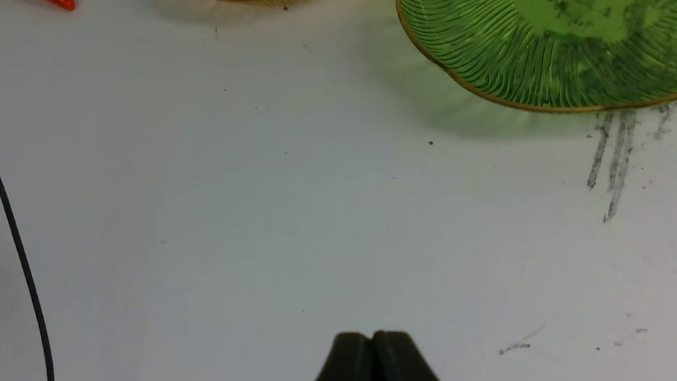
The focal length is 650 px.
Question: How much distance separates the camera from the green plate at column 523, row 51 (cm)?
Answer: Its depth is about 41.7 centimetres.

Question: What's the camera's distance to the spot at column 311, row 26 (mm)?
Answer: Roughly 509 millimetres from the viewpoint.

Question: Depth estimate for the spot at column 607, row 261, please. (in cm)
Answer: 35.1 centimetres.

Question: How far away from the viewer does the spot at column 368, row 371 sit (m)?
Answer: Maybe 0.098 metres.

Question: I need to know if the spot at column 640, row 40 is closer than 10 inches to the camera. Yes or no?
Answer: No

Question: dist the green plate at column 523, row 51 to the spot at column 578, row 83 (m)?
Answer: About 0.045 metres, straight-line.

